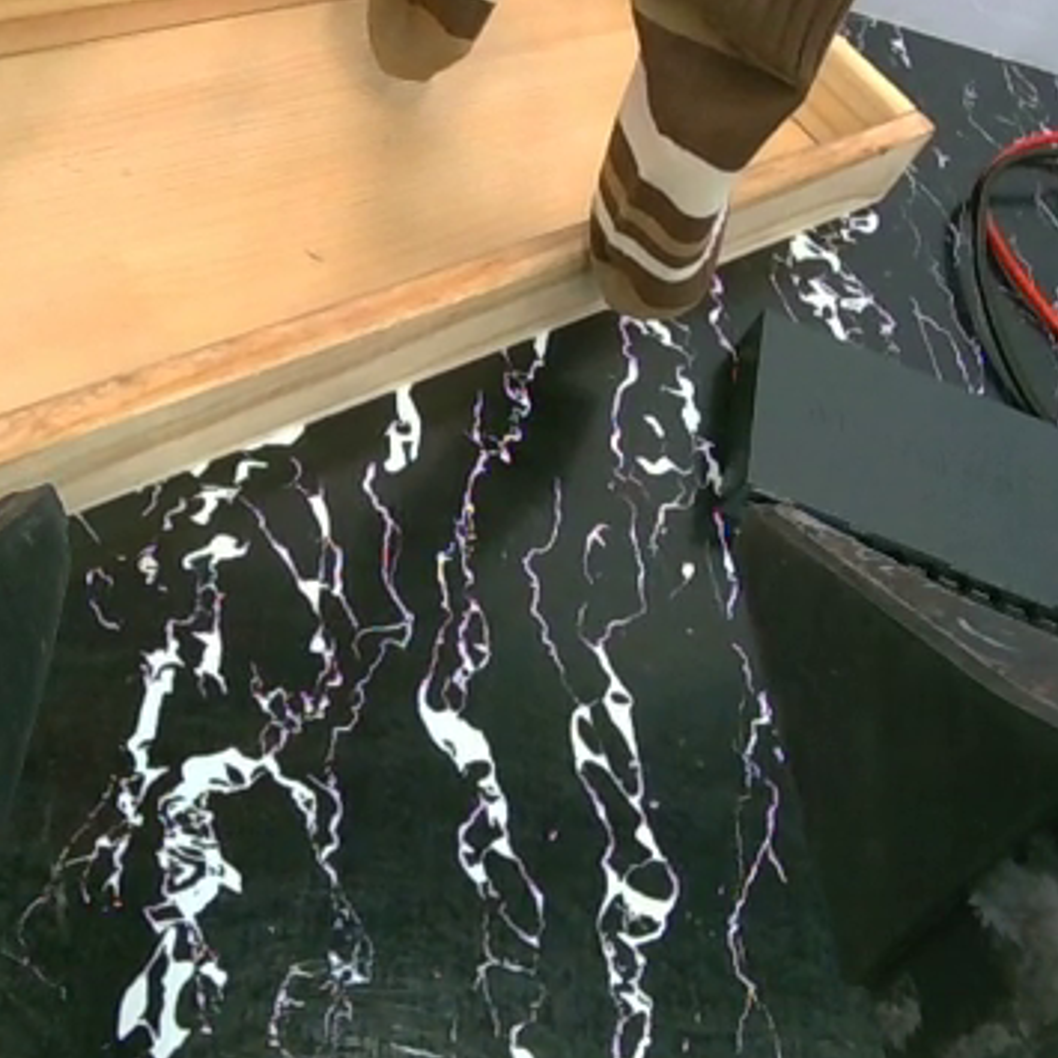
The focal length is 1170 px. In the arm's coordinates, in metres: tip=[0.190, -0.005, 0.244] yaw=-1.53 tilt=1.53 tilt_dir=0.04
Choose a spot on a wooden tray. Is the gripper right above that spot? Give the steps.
Wooden tray: at (78, 213)
Going straight down, the gripper lands at: (201, 943)
Gap right in the image ≈ -0.084 m
Gap up in the image ≈ 0.266 m
Image right, in the arm's axes = (cos(yaw), sin(yaw)) = (cos(-1.53), sin(-1.53)) = (0.041, -0.999)
Image up, in the arm's axes = (-sin(yaw), cos(yaw)) = (0.999, 0.041)
Move = gap right × image right + gap up × image up = -0.084 × (0.041, -0.999) + 0.266 × (0.999, 0.041) = (0.262, 0.095) m
New position = tip + move = (0.190, -0.005) + (0.262, 0.095) = (0.452, 0.090) m
Distance to move = √(0.262² + 0.095²) = 0.279 m
Lined up (within 0.02 m)? 0.279 ≥ 0.02, so no
